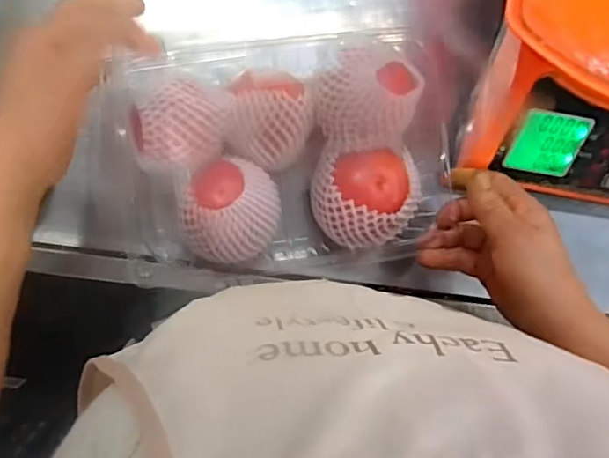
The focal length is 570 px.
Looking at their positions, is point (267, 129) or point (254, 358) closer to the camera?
point (254, 358)

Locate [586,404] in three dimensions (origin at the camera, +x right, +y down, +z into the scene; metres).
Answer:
(0.111, 0.069, 0.230)

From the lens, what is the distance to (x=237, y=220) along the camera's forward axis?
1.402 ft

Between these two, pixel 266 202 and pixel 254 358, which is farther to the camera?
pixel 266 202

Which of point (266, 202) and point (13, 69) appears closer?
point (13, 69)

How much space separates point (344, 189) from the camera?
0.446 m

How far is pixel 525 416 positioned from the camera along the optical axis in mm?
217

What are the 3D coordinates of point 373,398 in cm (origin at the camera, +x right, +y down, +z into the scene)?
(2.6, 6.4, 21.6)

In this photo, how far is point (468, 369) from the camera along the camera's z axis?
9.30 inches

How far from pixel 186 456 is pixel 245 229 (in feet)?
0.841

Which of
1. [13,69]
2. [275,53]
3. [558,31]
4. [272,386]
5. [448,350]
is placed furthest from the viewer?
[275,53]

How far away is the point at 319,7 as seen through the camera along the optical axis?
519mm

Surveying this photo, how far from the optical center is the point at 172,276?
17.24 inches

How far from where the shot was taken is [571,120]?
48.2 cm

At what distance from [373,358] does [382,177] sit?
24.4cm

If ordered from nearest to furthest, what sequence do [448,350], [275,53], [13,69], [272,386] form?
[272,386] → [448,350] → [13,69] → [275,53]

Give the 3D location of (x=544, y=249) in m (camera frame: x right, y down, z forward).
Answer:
(0.168, 0.015, 0.409)

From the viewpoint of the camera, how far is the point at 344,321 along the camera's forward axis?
275 millimetres

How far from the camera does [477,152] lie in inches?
19.20

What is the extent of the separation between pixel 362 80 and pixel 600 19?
0.180 meters

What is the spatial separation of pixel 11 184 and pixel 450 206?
1.087 feet

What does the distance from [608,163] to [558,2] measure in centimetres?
15.4

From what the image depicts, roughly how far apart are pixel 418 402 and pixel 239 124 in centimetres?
28.1
